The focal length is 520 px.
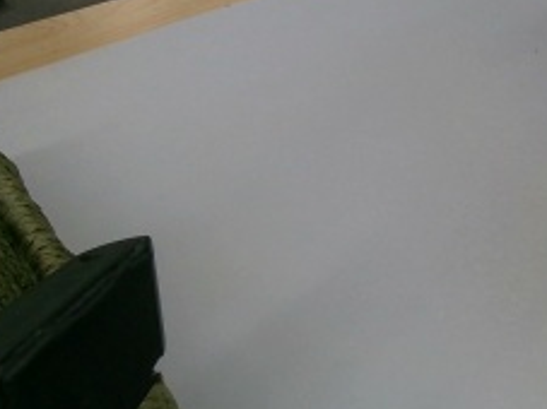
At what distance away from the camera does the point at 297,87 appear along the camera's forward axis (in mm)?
380

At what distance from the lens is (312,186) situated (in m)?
0.314

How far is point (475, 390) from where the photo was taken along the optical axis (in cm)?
22.4

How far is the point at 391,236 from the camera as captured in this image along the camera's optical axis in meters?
0.286

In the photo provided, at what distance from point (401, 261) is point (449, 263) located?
0.027 metres

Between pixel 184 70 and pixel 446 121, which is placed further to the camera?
pixel 184 70

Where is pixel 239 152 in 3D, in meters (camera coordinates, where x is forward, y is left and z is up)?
(0.333, 0.019, 0.032)

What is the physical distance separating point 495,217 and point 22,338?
0.281 metres

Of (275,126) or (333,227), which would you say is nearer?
(333,227)

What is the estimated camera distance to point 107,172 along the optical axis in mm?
323

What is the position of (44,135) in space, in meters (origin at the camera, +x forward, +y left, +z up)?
(0.345, 0.136, 0.041)

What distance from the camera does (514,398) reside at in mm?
221

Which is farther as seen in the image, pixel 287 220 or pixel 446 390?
pixel 287 220

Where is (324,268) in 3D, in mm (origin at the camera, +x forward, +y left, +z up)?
(273, -27, -33)

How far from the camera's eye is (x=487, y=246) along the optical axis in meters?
0.280

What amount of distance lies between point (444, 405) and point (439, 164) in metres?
0.159

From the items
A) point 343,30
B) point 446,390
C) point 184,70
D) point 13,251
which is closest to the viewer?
point 446,390

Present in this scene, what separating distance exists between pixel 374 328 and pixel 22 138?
24.0cm

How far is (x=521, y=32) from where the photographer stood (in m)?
0.436

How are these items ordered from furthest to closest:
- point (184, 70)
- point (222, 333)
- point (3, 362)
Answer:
point (184, 70)
point (222, 333)
point (3, 362)

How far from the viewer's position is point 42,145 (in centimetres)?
33.8

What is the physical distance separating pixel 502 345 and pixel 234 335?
0.423 ft

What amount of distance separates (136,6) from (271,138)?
0.742ft
